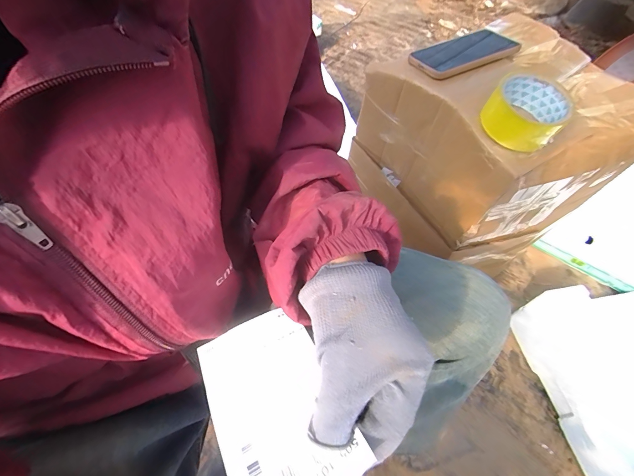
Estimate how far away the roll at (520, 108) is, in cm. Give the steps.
Edge pixels: (550, 82), (499, 145)
Physical size ≈ 10.3 cm
Apparent size = √((550 - 499)² + (145 - 82)²) = 81 px
Focal length ≈ 320 px
Distance from the camera = focal length × physical size / apparent size = 320 × 10.3 / 81 = 40.7 cm
